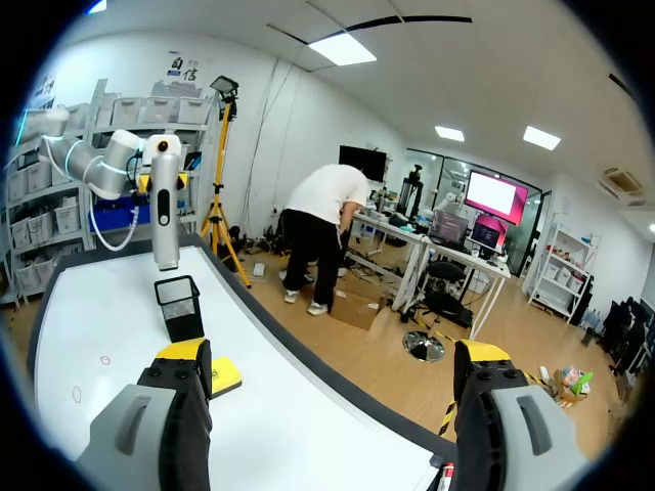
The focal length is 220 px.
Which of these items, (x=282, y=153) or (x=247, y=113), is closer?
(x=247, y=113)

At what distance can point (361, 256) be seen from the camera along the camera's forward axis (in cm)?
276.6

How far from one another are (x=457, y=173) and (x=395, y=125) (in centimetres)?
205.0

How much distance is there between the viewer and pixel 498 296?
265.8 cm

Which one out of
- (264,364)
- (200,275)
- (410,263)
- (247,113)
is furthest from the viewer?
(247,113)

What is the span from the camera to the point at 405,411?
938 mm

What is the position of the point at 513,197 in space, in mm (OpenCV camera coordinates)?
(1602, -465, 1376)

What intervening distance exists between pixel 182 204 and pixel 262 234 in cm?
138.8

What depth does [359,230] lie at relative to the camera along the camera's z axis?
4030mm

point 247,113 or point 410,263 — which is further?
point 247,113

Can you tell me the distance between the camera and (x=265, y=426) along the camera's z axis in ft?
0.692

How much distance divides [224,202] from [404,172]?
16.341 ft

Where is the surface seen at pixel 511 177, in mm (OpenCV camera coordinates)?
(4521, -1847, 3840)

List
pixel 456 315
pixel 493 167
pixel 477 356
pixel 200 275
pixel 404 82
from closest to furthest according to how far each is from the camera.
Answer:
pixel 477 356 < pixel 200 275 < pixel 456 315 < pixel 404 82 < pixel 493 167

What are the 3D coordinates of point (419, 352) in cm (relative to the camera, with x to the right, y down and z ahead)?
(65.9, 77.9, 142.3)

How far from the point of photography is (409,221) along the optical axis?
1.992m

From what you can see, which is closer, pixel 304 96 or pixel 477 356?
pixel 477 356

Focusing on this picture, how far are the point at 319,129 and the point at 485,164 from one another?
429.0 centimetres

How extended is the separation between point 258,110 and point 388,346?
2.909m

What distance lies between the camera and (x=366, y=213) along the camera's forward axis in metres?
2.059

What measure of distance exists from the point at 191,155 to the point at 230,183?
851 millimetres

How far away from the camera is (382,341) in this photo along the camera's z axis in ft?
5.007

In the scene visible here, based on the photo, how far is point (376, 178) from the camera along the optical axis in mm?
2326
